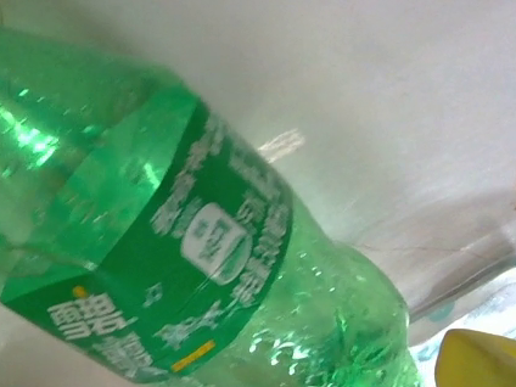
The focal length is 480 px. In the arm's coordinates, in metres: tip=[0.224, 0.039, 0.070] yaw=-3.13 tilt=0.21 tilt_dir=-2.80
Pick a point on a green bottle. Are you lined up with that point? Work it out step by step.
Green bottle: pixel (158, 253)
Where the gripper would land: (205, 351)
Offset right in the image ≈ -0.009 m
Offset up in the image ≈ 0.024 m
Image right, in the arm's axes = (cos(yaw), sin(yaw)) = (cos(-3.13), sin(-3.13)) = (-1.000, -0.012)
Image up, in the arm's axes = (-sin(yaw), cos(yaw)) = (0.012, -1.000)
Move = offset right × image right + offset up × image up = -0.009 × (-1.000, -0.012) + 0.024 × (0.012, -1.000) = (0.009, -0.024) m
Goal = tip + move = (0.224, 0.039) + (0.009, -0.024) = (0.233, 0.015) m
Length of the move = √(0.009² + (-0.024)²) = 0.026 m
Lined up (within 0.02 m)? 0.026 ≥ 0.02, so no
